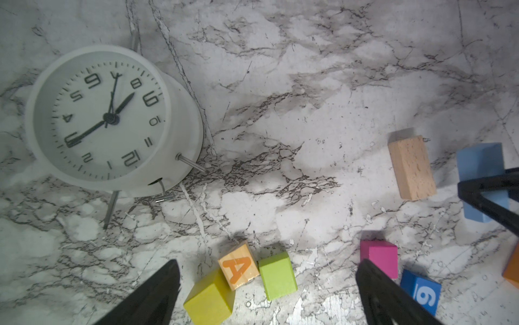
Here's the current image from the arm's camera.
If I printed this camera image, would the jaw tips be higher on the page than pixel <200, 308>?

Yes.

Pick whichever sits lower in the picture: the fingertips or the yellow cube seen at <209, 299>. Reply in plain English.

In the picture, the yellow cube seen at <209, 299> appears lower than the fingertips.

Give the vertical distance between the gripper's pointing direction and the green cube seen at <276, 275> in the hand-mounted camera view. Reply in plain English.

The vertical component of the green cube seen at <276, 275>'s offset from the gripper axis, in the wrist image, is 7.3 cm down.

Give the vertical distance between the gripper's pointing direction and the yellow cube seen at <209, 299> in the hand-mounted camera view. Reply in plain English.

The vertical component of the yellow cube seen at <209, 299>'s offset from the gripper axis, in the wrist image, is 7.2 cm down.

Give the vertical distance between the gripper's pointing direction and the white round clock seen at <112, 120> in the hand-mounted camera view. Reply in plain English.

The vertical component of the white round clock seen at <112, 120>'s offset from the gripper axis, in the wrist image, is 5.5 cm up.

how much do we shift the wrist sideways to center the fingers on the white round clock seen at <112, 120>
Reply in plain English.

The side-to-side move that centers the gripper on the white round clock seen at <112, 120> is 11.6 cm left.

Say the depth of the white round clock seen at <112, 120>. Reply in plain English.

The white round clock seen at <112, 120> lies at roughly 13.8 cm from the camera.

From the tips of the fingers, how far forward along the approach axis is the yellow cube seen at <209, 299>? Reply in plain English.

Along where the gripper points, the separation between its tips and the yellow cube seen at <209, 299> is 2.8 cm.

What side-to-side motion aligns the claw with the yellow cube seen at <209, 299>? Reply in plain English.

Seen from the wrist camera, the yellow cube seen at <209, 299> is offset from the fingertips by 4.7 cm left.

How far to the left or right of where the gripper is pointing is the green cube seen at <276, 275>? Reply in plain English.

To be in line with the green cube seen at <276, 275>, the fingertips should slide 1.0 cm right.

